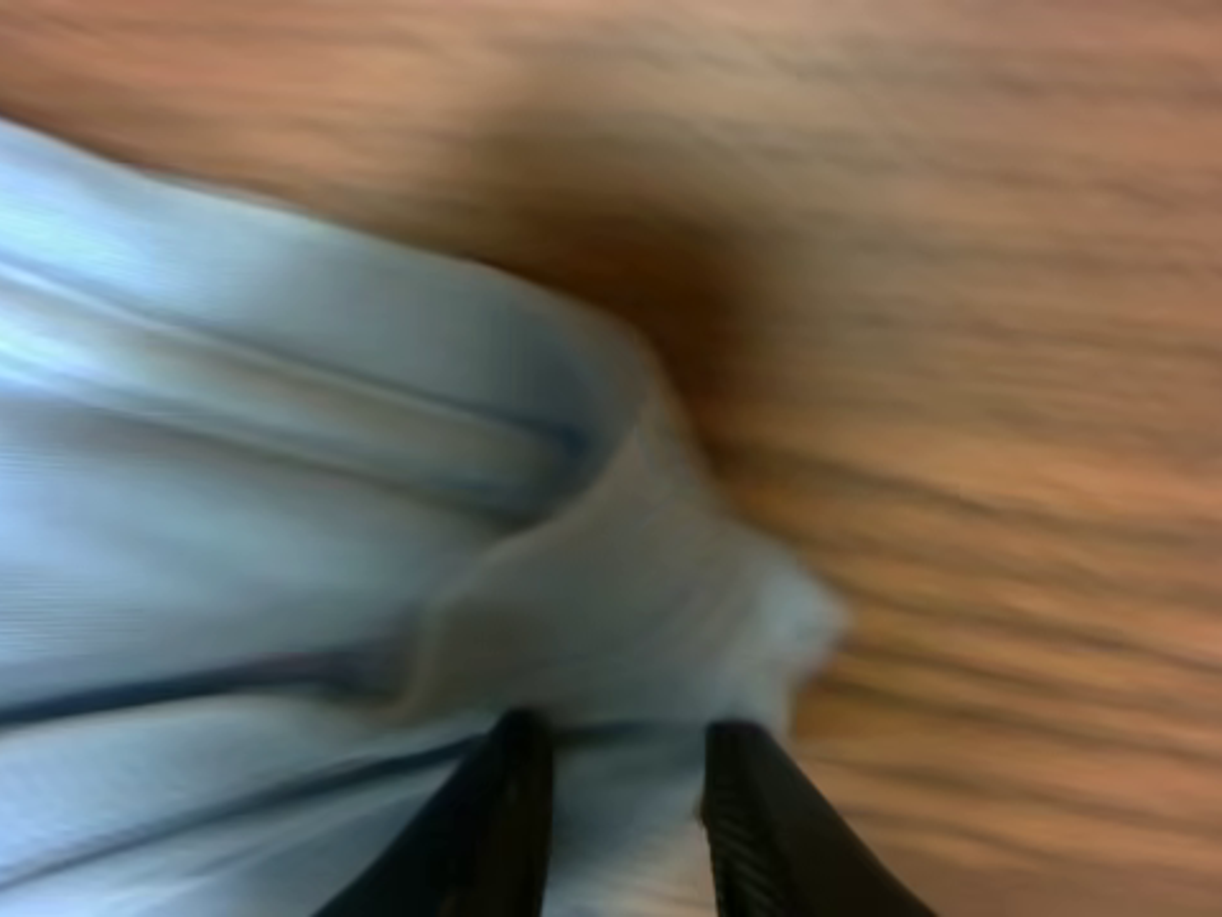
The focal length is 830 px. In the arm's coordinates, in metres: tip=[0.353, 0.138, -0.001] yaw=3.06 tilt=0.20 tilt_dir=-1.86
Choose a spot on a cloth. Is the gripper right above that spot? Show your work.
Cloth: at (268, 505)
Going straight down, the gripper lands at: (622, 724)
Gap right in the picture ~ -0.041 m
Gap up in the picture ~ 0.028 m
Picture right, in the arm's axes = (cos(yaw), sin(yaw)) = (cos(3.06), sin(3.06)) = (-0.997, 0.082)
Picture up, in the arm's axes = (-sin(yaw), cos(yaw)) = (-0.082, -0.997)
Move = gap right * picture right + gap up * picture up = -0.041 * (-0.997, 0.082) + 0.028 * (-0.082, -0.997) = (0.039, -0.031) m
Target = tip + move = (0.353, 0.138) + (0.039, -0.031) = (0.392, 0.107) m
Length of the move = sqrt(0.039**2 + (-0.031)**2) = 0.050 m
Lined up (within 0.02 m)? 0.050 >= 0.02, so no
